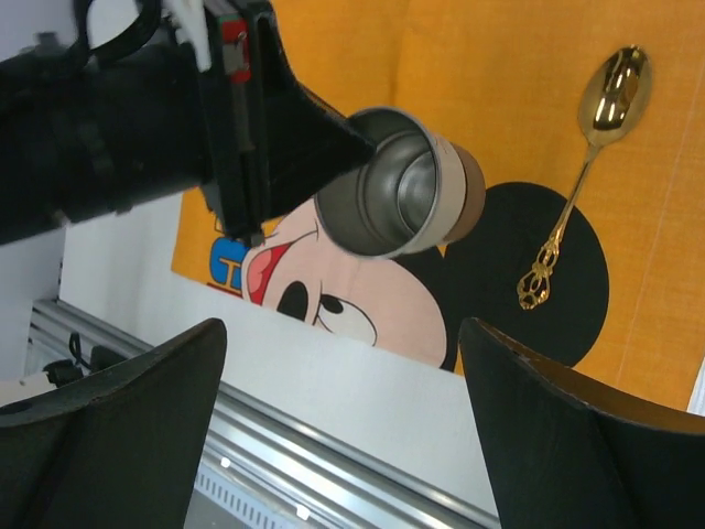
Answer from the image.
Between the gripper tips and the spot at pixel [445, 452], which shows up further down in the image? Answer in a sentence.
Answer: In the image, the spot at pixel [445, 452] appears further down.
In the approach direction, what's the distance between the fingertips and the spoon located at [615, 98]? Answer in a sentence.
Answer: In the gripper's forward direction, the gap from the tips to the spoon located at [615, 98] measures 210 mm.
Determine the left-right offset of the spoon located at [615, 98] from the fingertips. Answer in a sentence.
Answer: The off-center distance of the spoon located at [615, 98] from the gripper centerline is 194 mm right.
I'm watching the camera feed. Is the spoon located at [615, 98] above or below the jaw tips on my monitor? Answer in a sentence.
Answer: In the photo, the spoon located at [615, 98] is above the jaw tips.
